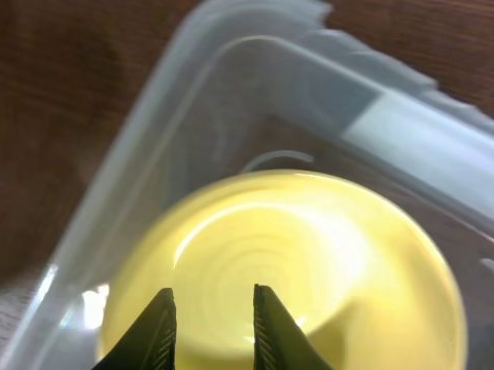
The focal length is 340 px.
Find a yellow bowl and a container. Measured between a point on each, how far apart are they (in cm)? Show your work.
Yellow bowl: at (292, 230), depth ≈ 14.0 cm
Container: at (272, 96), depth ≈ 17.7 cm
Difference across the image ≈ 6.6 cm
Depth difference = 17.7 - 14.0 = 3.7 cm
Distance = √(difference across the image² + depth difference²) = √(6.6² + 3.7²) = 7.6 cm
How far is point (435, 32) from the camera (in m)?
0.16
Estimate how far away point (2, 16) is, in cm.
21.8
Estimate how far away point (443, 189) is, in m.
0.16
